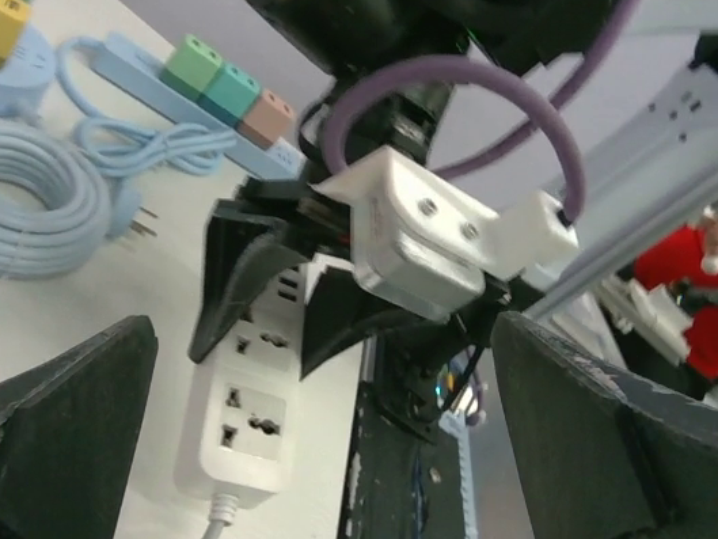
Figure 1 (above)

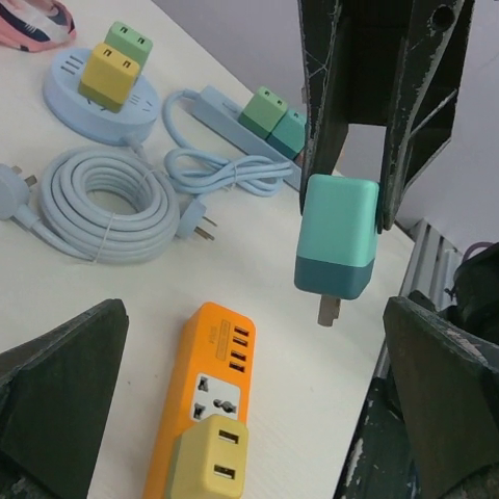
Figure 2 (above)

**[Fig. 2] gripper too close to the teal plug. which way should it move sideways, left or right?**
left

